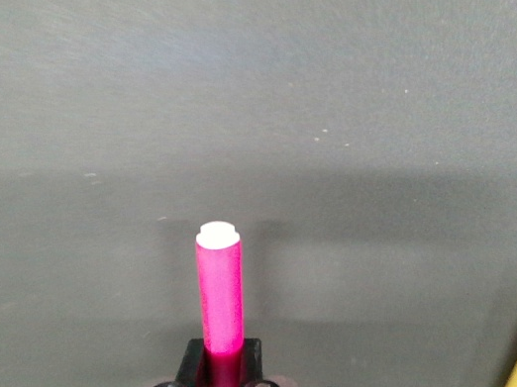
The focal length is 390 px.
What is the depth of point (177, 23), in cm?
14.7
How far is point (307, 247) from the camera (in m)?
0.177
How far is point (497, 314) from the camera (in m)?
0.188
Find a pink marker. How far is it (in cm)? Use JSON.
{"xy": [219, 248], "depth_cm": 13.1}
